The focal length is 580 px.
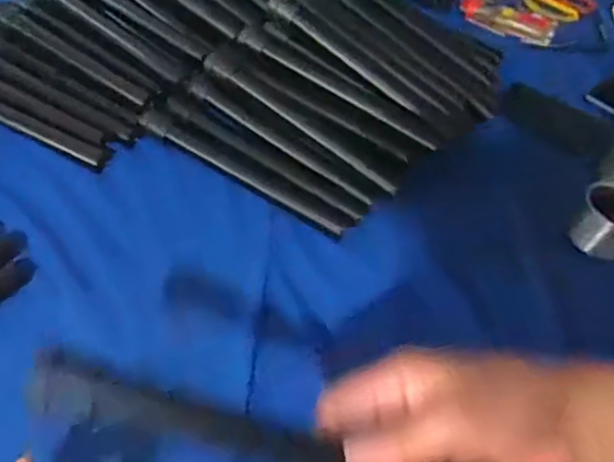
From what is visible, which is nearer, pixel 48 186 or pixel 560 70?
pixel 48 186

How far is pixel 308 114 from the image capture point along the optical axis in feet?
2.11

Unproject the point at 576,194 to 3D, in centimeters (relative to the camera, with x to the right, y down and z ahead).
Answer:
(27.4, -4.2, 68.6)

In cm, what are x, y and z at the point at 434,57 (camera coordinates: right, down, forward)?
(14.8, -21.2, 74.5)

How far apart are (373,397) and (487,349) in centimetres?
23.4

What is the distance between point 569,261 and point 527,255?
0.119 feet

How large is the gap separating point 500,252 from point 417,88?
0.650ft

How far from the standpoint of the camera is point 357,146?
0.64 m

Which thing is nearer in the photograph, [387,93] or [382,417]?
[382,417]

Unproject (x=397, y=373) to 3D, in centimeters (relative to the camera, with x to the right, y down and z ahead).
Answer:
(4.6, 7.8, 34.3)

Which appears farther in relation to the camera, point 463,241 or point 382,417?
point 463,241

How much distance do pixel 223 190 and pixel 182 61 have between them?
17.1cm

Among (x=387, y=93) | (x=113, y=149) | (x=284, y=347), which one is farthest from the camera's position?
(x=387, y=93)

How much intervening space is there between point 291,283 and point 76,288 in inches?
7.78

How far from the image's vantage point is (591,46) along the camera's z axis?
3.144 ft

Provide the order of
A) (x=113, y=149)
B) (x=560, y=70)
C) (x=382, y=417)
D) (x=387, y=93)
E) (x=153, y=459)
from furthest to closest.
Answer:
(x=560, y=70) → (x=387, y=93) → (x=113, y=149) → (x=153, y=459) → (x=382, y=417)

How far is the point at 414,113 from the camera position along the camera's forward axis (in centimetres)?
66.2

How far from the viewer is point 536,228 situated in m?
0.67

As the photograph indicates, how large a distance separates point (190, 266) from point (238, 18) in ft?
1.05

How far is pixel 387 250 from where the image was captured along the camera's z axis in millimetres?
607

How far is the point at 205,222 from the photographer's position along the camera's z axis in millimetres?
574

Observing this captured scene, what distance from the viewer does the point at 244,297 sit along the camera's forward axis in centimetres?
53.4

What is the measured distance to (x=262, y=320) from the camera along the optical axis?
522mm
